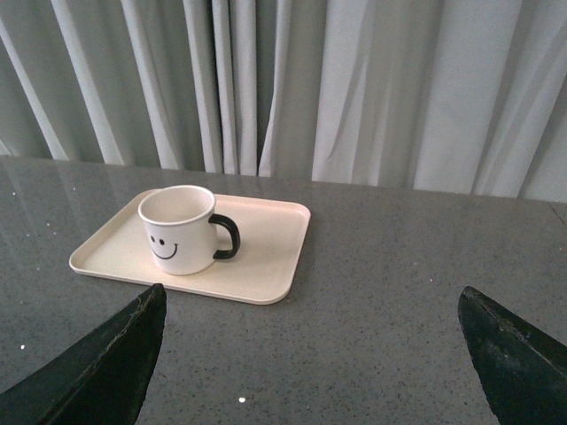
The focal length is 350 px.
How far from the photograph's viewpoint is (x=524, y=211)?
1.918 ft

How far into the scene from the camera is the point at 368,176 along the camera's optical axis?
656 mm

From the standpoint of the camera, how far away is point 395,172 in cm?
65.3

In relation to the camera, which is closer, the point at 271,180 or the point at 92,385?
the point at 92,385

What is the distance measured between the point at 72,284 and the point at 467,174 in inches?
24.50

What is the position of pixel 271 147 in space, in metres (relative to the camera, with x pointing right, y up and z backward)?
(-0.023, 0.129, -0.656)

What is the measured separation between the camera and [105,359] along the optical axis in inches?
2.77

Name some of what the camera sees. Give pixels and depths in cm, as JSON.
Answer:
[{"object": "plate", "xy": [265, 258], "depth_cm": 48.2}, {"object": "mug", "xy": [178, 230], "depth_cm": 40.2}]

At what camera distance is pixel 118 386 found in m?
0.07

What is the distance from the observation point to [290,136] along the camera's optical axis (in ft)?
2.14

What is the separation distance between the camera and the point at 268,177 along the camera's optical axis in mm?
699

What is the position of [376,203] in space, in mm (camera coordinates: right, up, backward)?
(161, 24, -611)

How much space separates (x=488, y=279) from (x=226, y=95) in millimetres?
492

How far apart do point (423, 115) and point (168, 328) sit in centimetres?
49.8

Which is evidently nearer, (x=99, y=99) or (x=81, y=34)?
(x=81, y=34)

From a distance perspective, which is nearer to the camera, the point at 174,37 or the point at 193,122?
the point at 174,37

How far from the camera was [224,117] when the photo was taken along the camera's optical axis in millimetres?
639
